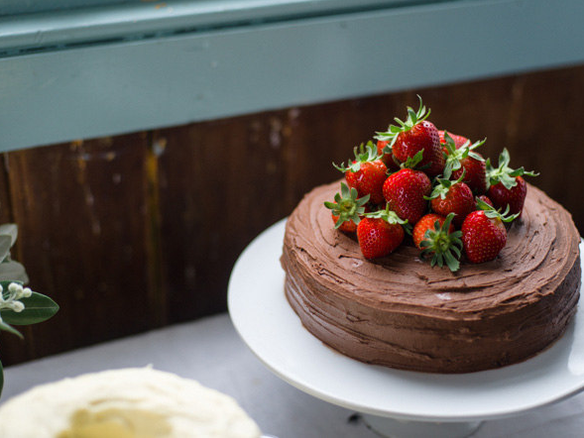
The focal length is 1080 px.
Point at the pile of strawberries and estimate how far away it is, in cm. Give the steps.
Pixel: (427, 193)
Endpoints: (342, 183), (523, 207)
Span in pixels = √((523 - 342)² + (207 - 183)²) = 183 px
Real span ≈ 13.6 cm
Distance = focal length × real span / span in pixels = 1080 × 13.6 / 183 = 80.3 cm
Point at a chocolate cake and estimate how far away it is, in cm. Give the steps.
Pixel: (429, 294)
Endpoints: (287, 288), (578, 294)
Span in pixels = √((578 - 287)² + (294 - 288)²) = 291 px
Real span ≈ 21.1 cm
Distance = focal length × real span / span in pixels = 1080 × 21.1 / 291 = 78.3 cm
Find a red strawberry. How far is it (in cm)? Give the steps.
Pixel: (416, 140)
Endpoints: (397, 118), (442, 170)
Span in pixels = √((442 - 397)² + (170 - 118)²) = 69 px
Real span ≈ 5.2 cm
Distance = focal length × real span / span in pixels = 1080 × 5.2 / 69 = 81.4 cm
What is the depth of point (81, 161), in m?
0.91
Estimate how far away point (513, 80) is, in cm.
108.5
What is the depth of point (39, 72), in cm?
85.3
